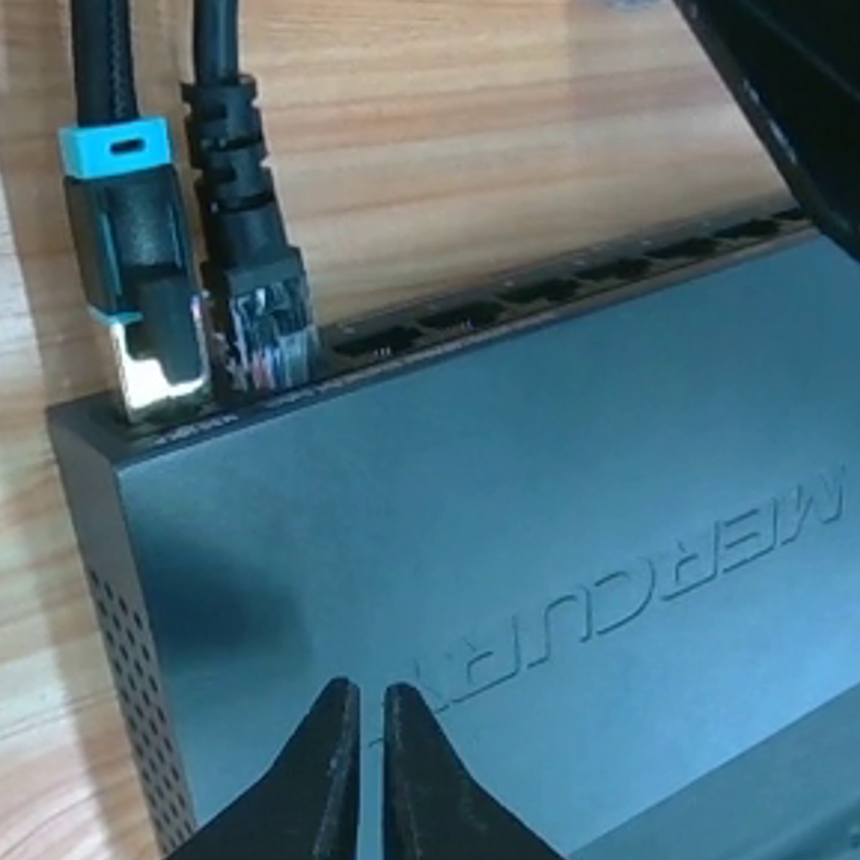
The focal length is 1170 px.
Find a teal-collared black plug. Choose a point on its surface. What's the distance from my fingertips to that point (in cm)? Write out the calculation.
Where the fingertips would meet: at (368, 712), depth ≈ 14.9 cm
Teal-collared black plug: at (123, 180), depth ≈ 13.0 cm
Forward = object depth - fingertip depth = 13.0 - 14.9 = -1.9 cm
Right of the fingertips ≈ -2.7 cm
Down from the fingertips ≈ -6.2 cm
Straight-line distance = sqrt(forward^2 + right^2 + down^2) = sqrt((-1.9)^2 + (-2.7)^2 + (-6.2)^2) = 7.0 cm
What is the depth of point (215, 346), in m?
0.149
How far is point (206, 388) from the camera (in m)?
0.143
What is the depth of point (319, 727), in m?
0.125
